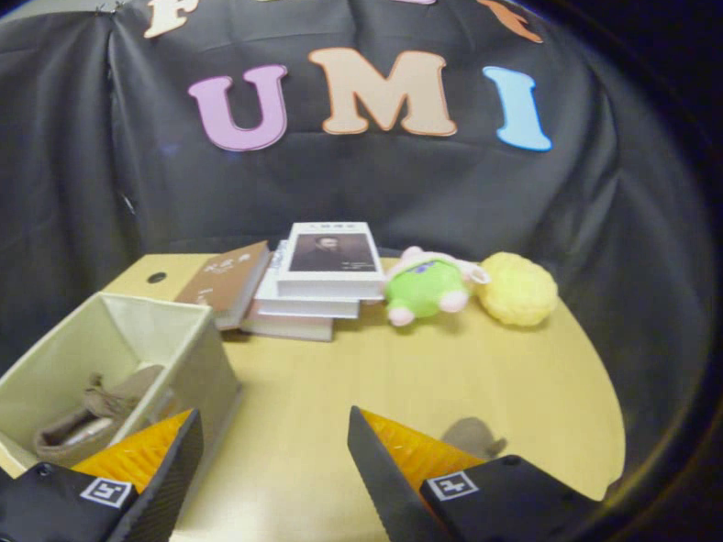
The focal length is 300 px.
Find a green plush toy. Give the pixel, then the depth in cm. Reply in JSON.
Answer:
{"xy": [428, 290], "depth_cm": 44.5}

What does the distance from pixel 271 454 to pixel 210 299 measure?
31.5 cm

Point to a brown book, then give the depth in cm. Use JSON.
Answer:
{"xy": [230, 285], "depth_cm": 48.8}

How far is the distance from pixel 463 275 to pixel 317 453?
361 mm

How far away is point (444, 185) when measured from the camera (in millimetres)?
793

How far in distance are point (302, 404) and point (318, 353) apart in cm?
9.8

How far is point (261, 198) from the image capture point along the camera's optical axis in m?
0.866

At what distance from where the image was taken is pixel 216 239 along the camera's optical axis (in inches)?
36.61

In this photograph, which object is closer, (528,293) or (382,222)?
(528,293)

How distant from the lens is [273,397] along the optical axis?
350 millimetres

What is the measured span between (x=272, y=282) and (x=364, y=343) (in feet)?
0.609

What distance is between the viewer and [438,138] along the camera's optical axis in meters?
0.728

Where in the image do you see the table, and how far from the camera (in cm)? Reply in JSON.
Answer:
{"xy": [328, 391], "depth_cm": 36.5}

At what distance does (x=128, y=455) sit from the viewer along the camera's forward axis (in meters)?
0.063

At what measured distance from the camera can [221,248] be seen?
947mm

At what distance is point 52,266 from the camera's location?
1.706ft

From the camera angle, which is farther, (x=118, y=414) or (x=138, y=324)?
(x=138, y=324)

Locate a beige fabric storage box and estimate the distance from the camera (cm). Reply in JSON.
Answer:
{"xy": [197, 362], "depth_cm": 24.4}

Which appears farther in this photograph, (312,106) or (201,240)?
(201,240)

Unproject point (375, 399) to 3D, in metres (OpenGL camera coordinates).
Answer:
(0.027, -0.187, -0.358)

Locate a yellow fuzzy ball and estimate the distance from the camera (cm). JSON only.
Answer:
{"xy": [517, 290], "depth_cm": 48.2}

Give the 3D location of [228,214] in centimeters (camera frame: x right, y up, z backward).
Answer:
(-41.8, 22.1, -88.8)
